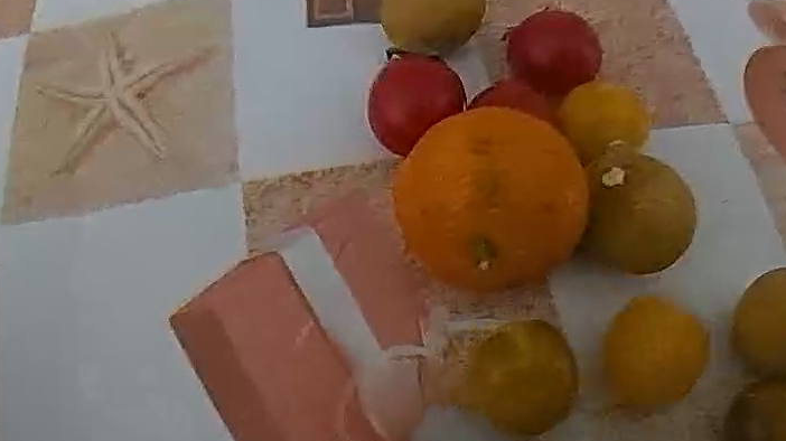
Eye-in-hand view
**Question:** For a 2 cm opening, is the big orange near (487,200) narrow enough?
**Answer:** no

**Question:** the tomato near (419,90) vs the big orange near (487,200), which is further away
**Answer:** Looks like the tomato.

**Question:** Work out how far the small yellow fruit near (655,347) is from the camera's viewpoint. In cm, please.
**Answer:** About 13.0 cm.

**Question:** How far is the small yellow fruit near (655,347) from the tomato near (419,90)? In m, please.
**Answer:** The distance is about 0.074 m.

